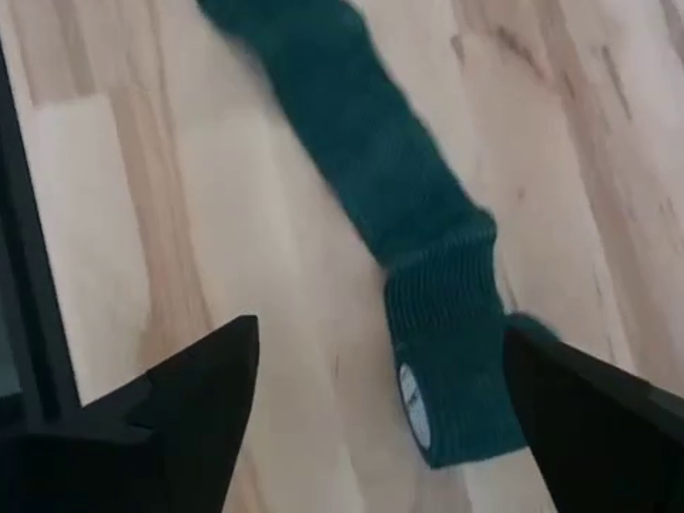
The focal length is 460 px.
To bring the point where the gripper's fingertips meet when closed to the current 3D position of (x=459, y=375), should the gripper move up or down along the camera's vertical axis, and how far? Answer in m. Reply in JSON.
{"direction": "down", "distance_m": 0.022}

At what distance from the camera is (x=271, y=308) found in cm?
18.9

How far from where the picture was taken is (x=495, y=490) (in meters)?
0.19

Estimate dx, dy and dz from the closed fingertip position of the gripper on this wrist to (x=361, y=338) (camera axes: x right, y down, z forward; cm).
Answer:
(-0.2, 1.5, 8.2)

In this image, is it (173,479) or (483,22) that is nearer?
(173,479)

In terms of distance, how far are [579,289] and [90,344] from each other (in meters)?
0.21

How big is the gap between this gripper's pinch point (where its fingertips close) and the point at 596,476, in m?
0.05

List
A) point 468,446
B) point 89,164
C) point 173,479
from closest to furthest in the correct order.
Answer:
1. point 173,479
2. point 468,446
3. point 89,164

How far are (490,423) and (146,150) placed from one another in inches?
6.64

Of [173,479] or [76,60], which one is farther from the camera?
[76,60]

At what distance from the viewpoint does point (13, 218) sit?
0.18 meters

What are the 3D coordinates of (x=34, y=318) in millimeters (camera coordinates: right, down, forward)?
(-122, 25, 181)

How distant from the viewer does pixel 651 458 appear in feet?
0.20

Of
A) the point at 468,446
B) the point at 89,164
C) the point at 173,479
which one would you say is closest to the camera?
the point at 173,479

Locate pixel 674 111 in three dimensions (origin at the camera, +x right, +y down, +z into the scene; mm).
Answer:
(154, -67, 211)

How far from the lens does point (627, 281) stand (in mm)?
202

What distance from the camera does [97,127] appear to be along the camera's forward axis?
18.9 cm

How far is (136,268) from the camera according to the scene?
18.6 cm

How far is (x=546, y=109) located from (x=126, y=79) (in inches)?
7.20

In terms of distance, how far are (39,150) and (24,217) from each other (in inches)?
1.10

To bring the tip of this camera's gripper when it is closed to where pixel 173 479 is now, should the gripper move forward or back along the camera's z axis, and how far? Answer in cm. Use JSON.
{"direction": "back", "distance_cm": 4.7}

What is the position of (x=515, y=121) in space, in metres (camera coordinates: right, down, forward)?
(0.077, -0.060, 0.204)

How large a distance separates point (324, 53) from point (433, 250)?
0.309 ft

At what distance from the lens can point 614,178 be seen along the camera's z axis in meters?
0.21

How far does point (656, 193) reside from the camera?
207 millimetres

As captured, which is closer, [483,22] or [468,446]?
[468,446]

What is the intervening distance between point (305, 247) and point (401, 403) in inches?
2.99
